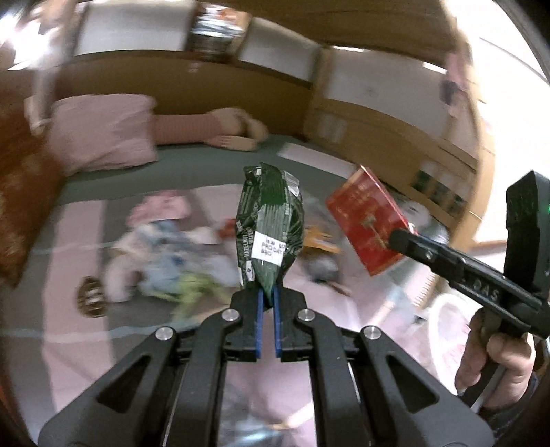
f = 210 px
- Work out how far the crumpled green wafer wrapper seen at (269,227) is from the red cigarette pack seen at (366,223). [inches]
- 4.5 inches.
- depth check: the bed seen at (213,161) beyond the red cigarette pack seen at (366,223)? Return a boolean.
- True
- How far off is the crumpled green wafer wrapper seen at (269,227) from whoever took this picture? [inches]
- 4.6 inches.
